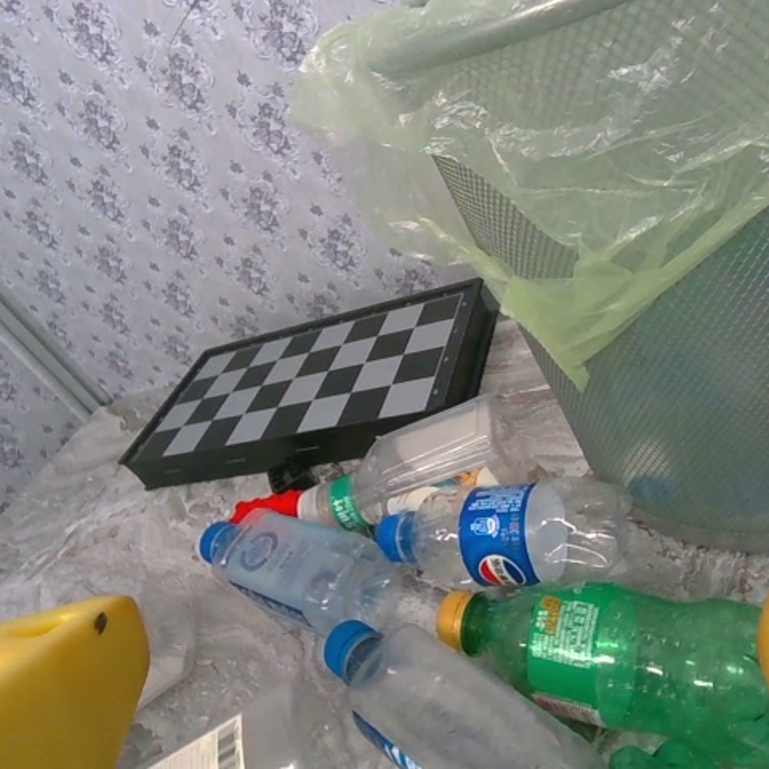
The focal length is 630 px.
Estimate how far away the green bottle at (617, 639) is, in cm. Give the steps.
True span ~ 5.7 cm
Endpoints: (605, 727), (625, 588)
Span in the image = sqrt((625 - 605)**2 + (727 - 588)**2) = 140 px
Distance from the camera = focal length * true span / span in the image = 630 * 5.7 / 140 = 25.6 cm
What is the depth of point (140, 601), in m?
0.499
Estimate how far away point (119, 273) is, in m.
0.736
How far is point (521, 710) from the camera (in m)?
0.259
